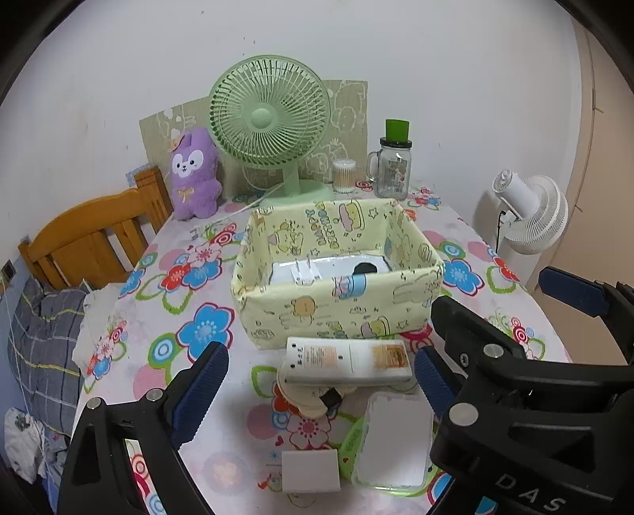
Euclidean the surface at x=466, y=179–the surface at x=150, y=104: 96.4 centimeters.
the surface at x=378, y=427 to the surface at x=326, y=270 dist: 22.5 centimeters.
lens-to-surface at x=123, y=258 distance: 65.0 centimeters.
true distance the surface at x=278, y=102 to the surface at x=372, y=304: 32.4 centimeters.
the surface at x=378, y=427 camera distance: 16.2 centimeters.
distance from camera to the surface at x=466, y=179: 65.4 centimeters.
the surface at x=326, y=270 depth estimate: 34.4 centimeters.
